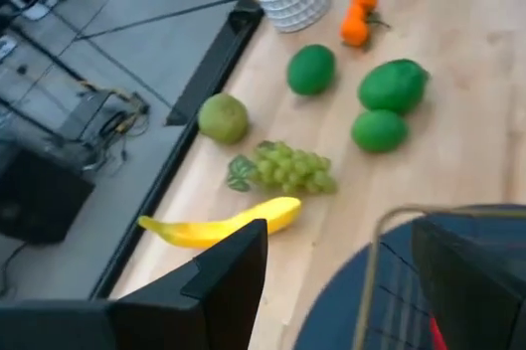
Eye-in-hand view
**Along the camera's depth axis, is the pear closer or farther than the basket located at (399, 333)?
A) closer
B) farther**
B

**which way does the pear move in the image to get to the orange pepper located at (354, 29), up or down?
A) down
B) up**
B

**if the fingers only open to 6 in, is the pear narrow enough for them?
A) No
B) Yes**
B

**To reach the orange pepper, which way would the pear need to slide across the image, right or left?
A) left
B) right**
B

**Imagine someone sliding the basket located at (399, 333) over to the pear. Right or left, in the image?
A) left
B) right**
A

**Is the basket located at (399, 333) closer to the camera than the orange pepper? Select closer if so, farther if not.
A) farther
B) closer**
B

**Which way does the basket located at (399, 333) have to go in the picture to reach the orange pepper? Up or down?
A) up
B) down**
A

